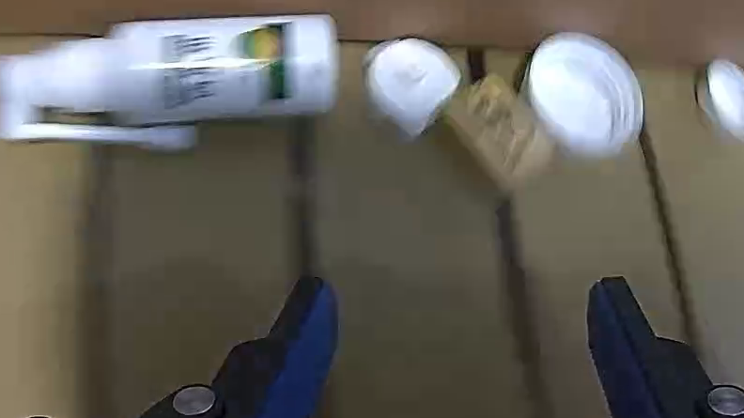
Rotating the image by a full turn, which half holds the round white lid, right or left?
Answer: Right
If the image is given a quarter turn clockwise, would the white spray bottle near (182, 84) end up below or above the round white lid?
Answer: Above
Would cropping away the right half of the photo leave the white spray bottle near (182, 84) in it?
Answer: Yes
